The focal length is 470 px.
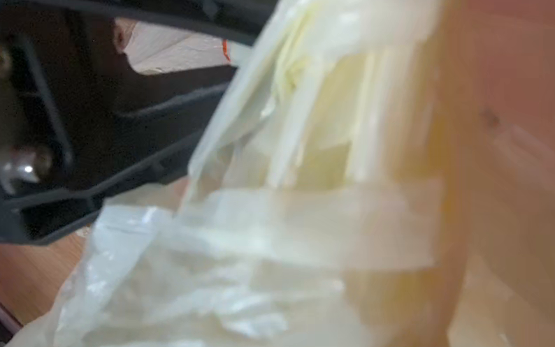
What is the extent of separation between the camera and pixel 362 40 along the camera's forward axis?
0.061m

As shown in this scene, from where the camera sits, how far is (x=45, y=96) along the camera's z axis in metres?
0.086

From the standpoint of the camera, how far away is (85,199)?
0.100 m

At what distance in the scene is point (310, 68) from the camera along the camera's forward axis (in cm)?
6.4

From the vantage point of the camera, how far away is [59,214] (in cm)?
10.2

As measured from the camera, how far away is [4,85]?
0.083 m

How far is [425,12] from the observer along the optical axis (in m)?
0.059
